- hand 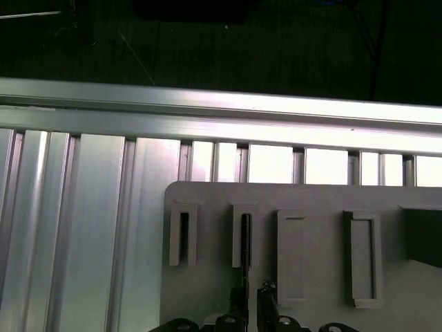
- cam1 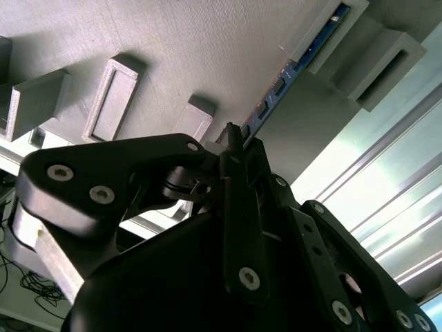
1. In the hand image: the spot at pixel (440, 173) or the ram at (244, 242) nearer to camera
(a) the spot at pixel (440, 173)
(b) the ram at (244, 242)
b
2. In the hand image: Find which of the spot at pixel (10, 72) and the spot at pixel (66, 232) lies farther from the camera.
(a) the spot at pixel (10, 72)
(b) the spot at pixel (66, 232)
a
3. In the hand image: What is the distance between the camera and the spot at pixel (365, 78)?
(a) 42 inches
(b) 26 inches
a
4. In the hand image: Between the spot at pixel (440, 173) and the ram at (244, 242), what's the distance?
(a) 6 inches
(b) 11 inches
a
